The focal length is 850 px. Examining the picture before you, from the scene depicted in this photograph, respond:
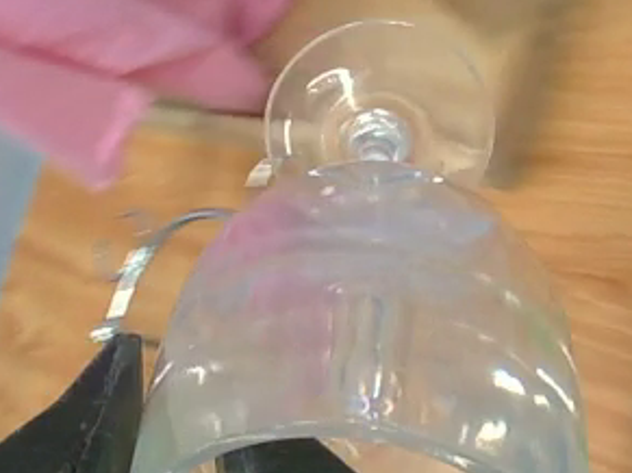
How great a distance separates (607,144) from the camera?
1.981ft

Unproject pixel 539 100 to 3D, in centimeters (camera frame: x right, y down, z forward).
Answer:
(16.0, -9.8, 63.6)

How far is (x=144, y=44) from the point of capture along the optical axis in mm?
645

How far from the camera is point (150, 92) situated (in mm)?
666

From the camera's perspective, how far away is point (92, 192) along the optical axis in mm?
924

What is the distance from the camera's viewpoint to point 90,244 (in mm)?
903

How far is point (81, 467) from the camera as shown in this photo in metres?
0.09

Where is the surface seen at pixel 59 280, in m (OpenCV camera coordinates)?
(-0.286, 0.050, 0.917)

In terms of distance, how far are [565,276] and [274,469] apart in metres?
0.54

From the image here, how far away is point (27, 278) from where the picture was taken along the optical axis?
95.5 centimetres

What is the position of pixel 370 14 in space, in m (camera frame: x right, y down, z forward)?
(0.045, -0.193, 0.749)

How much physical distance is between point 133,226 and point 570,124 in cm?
44.9

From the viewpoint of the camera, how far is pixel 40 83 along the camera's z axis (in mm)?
582

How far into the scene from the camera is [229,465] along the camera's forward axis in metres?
0.09
